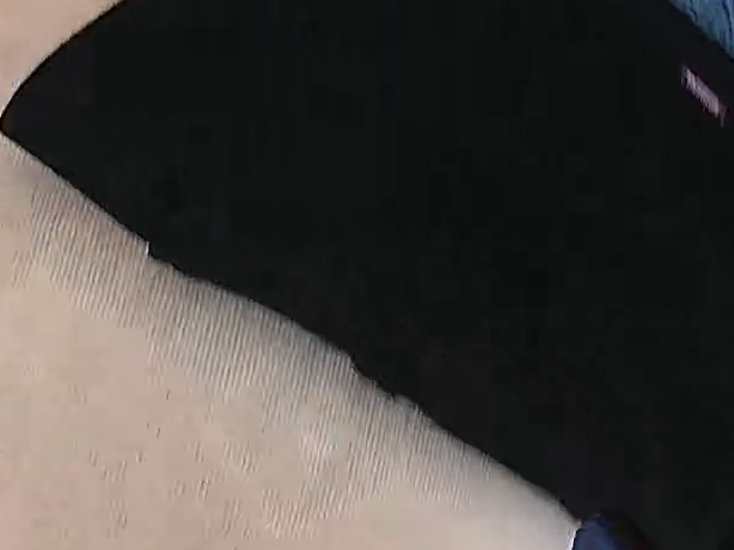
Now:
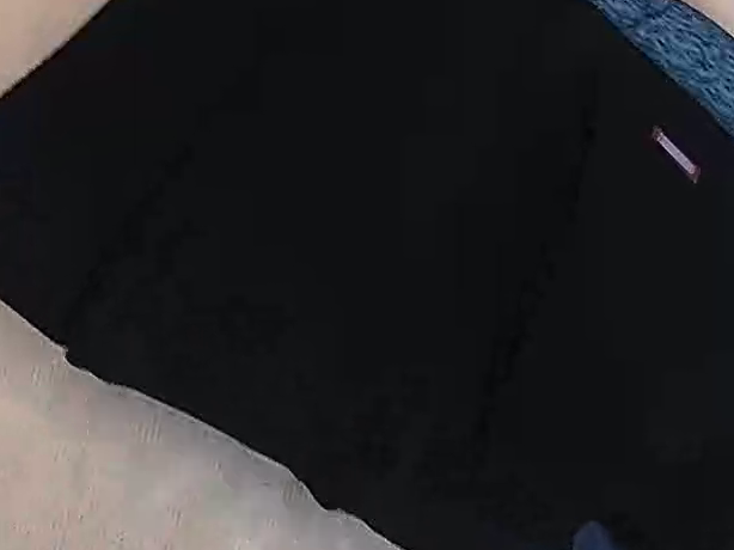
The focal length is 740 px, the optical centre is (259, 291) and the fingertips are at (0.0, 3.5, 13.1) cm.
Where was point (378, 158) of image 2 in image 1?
[430, 87]
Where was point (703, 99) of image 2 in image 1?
[726, 44]
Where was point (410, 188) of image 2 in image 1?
[460, 113]
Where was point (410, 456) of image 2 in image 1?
[467, 359]
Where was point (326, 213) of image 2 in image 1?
[385, 133]
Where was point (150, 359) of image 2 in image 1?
[226, 259]
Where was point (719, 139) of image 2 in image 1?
out of view
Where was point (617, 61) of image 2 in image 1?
[644, 8]
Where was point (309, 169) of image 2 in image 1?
[367, 95]
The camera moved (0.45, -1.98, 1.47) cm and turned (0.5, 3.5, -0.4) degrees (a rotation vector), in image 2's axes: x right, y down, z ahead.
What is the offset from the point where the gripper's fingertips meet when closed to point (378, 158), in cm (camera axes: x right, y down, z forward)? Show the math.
Same point in image 1: (430, 87)
Lens distortion: too large to triangulate
Depth by eye ≈ 17.0 cm
Right of the camera = (x − centre x) × depth ÷ focal length = (378 − 259) × 17.0 ÷ 740 = 2.7 cm
Down from the camera = (y − centre y) × depth ÷ focal length = (158 − 291) × 17.0 ÷ 740 = -3.1 cm
Offset = (right, down, depth) − fingertips = (2.7, -3.1, 17.0) − (0.0, 3.5, 13.1) = (2.7, -6.6, 3.9) cm
Between the fingers? no
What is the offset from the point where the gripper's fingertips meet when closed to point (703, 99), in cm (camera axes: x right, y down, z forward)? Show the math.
Same point in image 1: (726, 44)
Lens distortion: too large to triangulate
Depth by eye ≈ 19.9 cm
Right of the camera ≈ 14.1 cm
Down from the camera ≈ -6.1 cm
Offset = (right, down, depth) − fingertips = (14.1, -6.1, 19.9) − (0.0, 3.5, 13.1) = (14.1, -9.6, 6.8) cm
Between the fingers? no
